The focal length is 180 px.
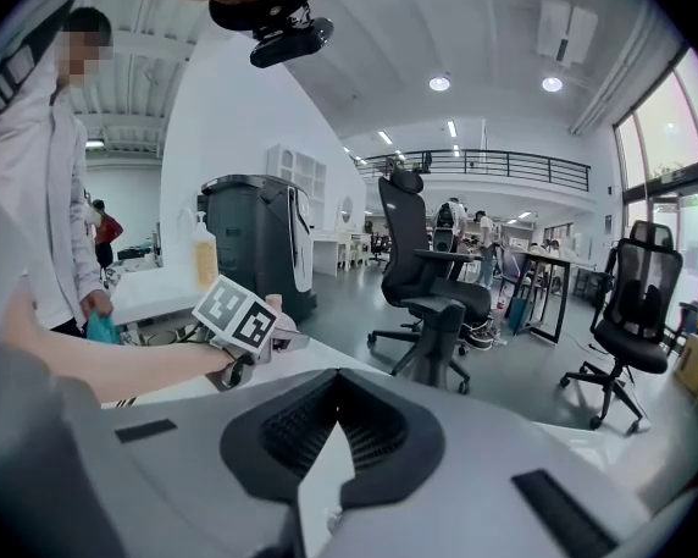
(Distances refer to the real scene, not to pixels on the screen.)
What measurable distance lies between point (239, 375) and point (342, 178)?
3860mm

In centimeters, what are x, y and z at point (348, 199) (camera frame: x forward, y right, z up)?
(375.7, 0.0, 169.3)

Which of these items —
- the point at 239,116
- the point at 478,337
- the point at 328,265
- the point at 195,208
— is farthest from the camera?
the point at 328,265

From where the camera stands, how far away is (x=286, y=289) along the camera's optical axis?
47.27 inches

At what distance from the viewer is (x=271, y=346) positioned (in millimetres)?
244

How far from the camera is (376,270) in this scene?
397.8 cm

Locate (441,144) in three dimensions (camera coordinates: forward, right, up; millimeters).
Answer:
(4990, 3093, 4388)

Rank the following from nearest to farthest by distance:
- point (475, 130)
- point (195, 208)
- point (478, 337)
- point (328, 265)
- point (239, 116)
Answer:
point (195, 208)
point (478, 337)
point (239, 116)
point (328, 265)
point (475, 130)

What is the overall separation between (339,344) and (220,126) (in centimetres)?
246.3

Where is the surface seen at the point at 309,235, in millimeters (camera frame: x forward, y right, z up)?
(1422, -313, 350)

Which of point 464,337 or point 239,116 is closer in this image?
point 464,337

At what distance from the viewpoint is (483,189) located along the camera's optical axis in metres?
4.29

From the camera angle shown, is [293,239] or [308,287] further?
[308,287]

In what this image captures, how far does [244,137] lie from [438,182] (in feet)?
16.84

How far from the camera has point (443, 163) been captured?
194.30 inches

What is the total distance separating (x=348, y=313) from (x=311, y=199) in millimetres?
1963

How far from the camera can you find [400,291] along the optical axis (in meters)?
0.92

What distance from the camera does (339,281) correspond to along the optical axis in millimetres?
2754

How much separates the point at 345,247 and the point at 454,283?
8.829ft

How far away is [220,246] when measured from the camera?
94.9 centimetres

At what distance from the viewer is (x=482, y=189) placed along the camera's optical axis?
14.141ft

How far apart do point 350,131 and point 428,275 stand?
727.9cm

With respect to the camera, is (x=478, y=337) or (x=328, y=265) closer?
(x=478, y=337)
